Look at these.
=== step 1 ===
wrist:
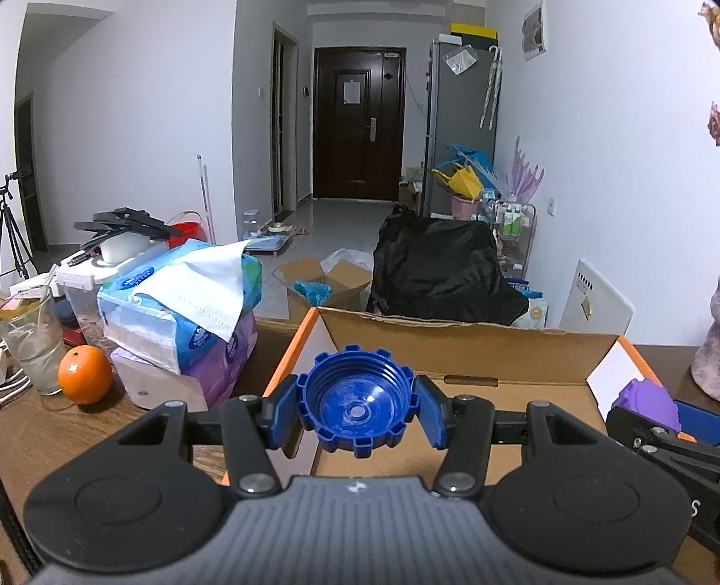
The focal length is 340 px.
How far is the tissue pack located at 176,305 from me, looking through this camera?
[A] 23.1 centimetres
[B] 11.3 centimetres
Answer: A
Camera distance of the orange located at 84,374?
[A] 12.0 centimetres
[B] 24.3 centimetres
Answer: B
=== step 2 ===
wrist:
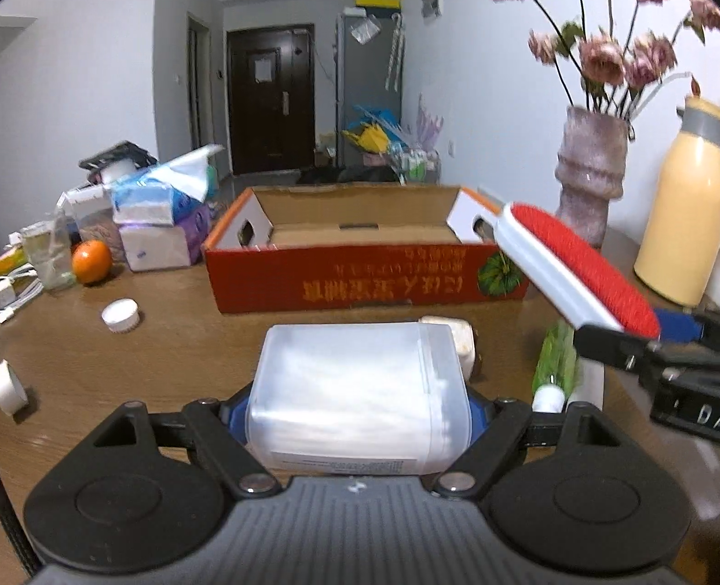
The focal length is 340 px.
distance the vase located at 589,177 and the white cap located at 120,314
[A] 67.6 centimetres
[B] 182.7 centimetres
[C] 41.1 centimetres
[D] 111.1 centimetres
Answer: A
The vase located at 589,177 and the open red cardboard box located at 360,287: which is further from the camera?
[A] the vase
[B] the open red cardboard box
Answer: A
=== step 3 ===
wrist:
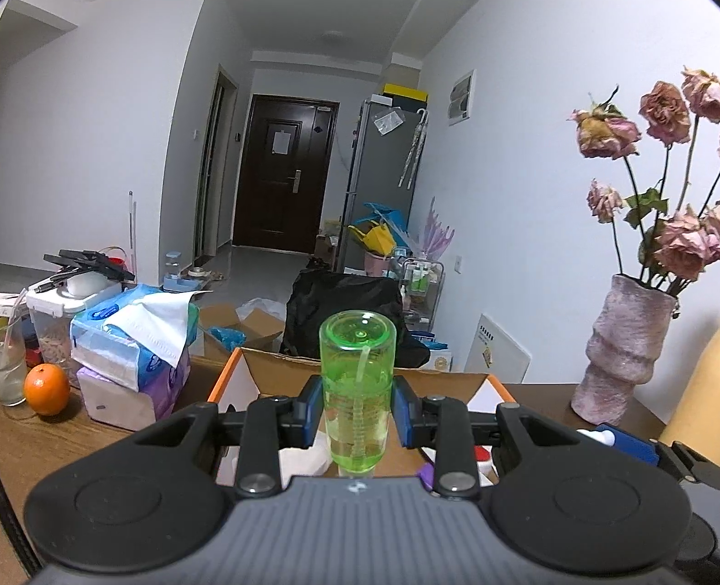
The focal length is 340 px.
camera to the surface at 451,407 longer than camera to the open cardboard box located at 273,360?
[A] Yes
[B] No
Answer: B
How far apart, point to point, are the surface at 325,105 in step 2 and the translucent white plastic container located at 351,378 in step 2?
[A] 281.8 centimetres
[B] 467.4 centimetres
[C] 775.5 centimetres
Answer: B
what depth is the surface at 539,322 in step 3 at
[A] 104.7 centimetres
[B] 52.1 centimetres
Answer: A
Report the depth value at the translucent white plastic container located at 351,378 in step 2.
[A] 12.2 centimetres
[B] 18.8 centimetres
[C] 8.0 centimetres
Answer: A
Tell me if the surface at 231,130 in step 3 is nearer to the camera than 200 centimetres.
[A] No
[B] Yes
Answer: A
